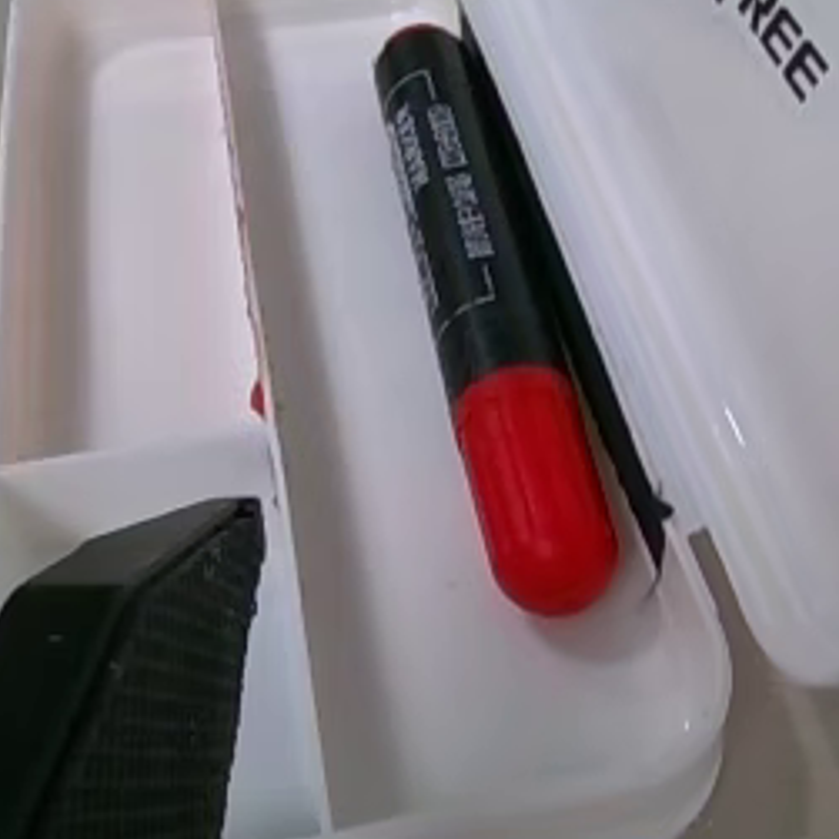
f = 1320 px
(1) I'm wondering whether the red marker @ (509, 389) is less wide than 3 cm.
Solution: Yes
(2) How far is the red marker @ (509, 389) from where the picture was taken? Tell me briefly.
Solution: In this image, the depth of the red marker @ (509, 389) is roughly 17.0 cm.
